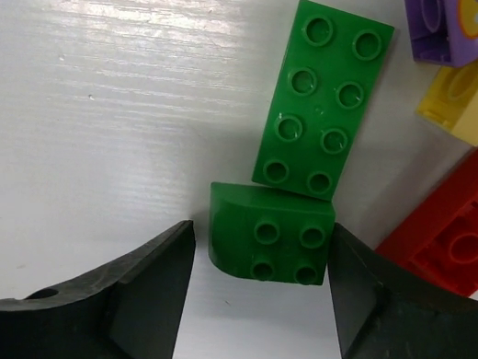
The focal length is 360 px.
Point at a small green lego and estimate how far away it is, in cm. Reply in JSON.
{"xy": [269, 234], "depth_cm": 12.7}
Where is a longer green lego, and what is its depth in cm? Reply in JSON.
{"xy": [335, 54], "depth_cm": 11.6}
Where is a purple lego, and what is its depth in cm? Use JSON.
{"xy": [460, 7], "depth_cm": 9.1}
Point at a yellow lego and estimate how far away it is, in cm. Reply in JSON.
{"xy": [465, 100], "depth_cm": 10.3}
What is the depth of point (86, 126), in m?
0.136
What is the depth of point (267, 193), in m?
0.136
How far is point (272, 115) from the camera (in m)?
0.124
